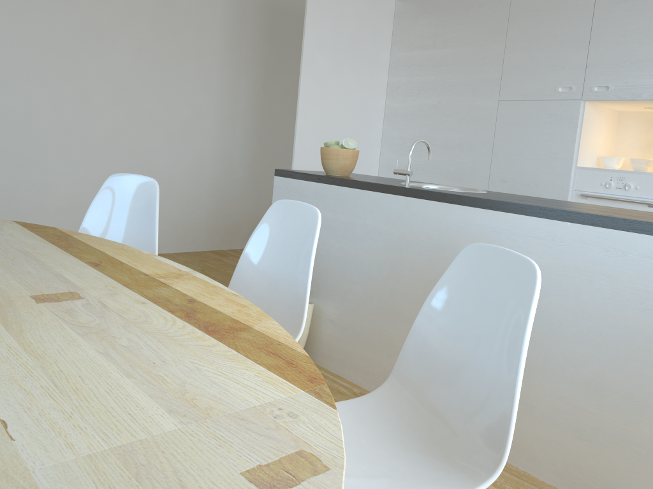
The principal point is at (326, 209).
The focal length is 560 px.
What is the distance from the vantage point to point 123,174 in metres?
2.43

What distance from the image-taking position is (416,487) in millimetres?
1070

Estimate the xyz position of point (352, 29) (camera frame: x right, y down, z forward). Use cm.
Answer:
(21, -144, 453)

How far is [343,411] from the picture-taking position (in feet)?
4.41

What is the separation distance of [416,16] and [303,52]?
42.5 inches

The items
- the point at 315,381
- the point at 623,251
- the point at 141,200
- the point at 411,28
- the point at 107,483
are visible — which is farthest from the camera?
the point at 411,28

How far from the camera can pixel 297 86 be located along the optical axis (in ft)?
19.5

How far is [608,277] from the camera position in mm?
1810

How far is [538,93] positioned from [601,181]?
0.75m

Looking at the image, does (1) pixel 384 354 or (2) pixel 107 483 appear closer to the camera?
(2) pixel 107 483

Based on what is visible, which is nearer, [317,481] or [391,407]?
[317,481]

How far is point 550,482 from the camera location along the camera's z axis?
195cm

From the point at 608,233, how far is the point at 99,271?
1526 mm

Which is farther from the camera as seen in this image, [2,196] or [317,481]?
[2,196]

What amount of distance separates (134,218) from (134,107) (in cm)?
270

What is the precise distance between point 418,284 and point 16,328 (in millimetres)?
1684

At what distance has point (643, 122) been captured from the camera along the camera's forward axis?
391 centimetres

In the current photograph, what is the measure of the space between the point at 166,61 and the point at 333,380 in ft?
11.2

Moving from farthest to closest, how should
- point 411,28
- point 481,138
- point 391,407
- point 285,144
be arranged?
point 285,144, point 411,28, point 481,138, point 391,407

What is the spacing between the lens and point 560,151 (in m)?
3.76

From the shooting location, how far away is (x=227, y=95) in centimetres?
539

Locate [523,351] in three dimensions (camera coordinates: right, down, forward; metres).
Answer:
(0.38, 0.27, 1.08)

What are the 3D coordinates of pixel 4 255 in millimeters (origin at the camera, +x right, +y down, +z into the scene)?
(-850, 122, 1488)
